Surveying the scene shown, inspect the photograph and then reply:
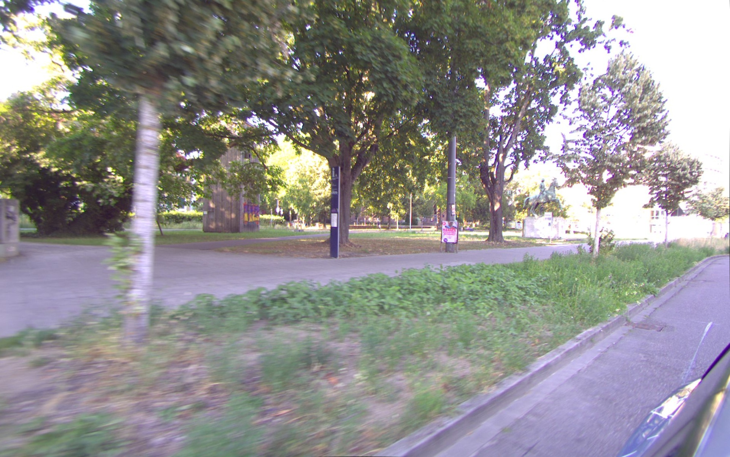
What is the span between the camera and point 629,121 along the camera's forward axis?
12170 mm

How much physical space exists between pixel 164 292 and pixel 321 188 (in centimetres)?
3920

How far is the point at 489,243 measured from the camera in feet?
66.8

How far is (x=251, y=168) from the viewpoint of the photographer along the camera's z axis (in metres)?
24.9

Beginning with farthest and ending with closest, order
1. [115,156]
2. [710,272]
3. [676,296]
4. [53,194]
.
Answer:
[53,194] → [710,272] → [115,156] → [676,296]

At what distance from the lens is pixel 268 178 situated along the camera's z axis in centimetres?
2454

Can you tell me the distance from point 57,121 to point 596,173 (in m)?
23.8

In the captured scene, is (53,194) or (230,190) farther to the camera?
(230,190)

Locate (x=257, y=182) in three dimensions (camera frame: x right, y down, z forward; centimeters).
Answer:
(-689, -268, 2546)

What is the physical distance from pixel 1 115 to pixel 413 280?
63.1 feet

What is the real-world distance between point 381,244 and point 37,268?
1295 centimetres

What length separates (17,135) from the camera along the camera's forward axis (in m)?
17.3

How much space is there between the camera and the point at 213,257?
36.2ft

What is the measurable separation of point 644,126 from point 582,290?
865 centimetres

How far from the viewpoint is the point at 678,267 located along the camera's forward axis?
10862 mm

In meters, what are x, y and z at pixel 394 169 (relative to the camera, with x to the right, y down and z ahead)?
(2.14, -3.27, 23.47)

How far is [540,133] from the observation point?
23.7 metres

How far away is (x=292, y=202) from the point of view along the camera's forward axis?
36.1 metres

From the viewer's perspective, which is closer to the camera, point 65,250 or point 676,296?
point 676,296

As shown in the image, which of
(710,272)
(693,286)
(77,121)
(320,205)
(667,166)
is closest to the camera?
(693,286)

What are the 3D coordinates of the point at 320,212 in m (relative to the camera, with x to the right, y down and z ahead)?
(-4.93, -1.37, 47.29)

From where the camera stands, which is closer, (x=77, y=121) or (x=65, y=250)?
(x=65, y=250)

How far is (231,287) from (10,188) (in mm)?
15934
